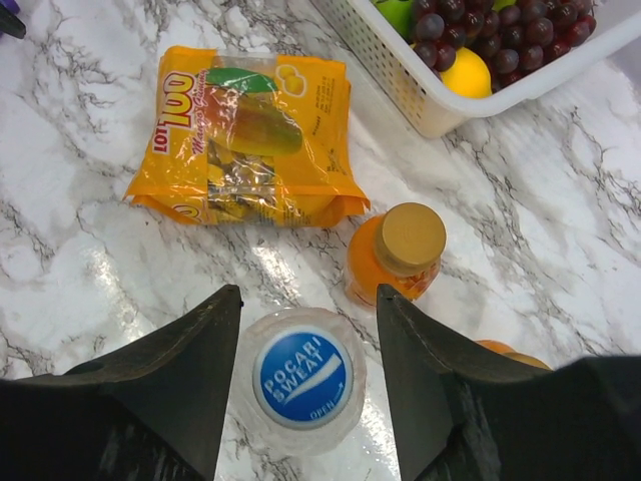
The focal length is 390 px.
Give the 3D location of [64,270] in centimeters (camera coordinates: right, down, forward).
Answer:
(-21.6, 2.3, 32.5)

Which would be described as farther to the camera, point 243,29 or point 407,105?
point 243,29

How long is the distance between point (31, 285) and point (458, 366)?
36.2 cm

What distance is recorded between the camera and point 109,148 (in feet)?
1.178

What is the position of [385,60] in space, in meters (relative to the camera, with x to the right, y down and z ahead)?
(0.053, -0.155, 0.334)

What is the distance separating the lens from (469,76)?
0.320 m

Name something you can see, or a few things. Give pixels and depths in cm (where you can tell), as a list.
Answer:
- white fruit basket (391, 65)
- orange bottle (366, 271): 25.6 cm
- white cap (300, 379)
- clear bottle (341, 426)
- gold cap (409, 238): 22.4 cm

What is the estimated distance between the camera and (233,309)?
0.139 meters

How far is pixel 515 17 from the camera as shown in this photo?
34.8 centimetres

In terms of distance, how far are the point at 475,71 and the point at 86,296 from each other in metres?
0.369

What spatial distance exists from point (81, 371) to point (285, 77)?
0.896 feet

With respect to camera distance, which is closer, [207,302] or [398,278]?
[207,302]

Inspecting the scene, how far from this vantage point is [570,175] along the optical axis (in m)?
0.379

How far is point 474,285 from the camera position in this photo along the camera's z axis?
341 mm

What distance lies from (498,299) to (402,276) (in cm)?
14.5

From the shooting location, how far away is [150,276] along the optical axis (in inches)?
12.88

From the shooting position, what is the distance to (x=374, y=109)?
15.27 inches
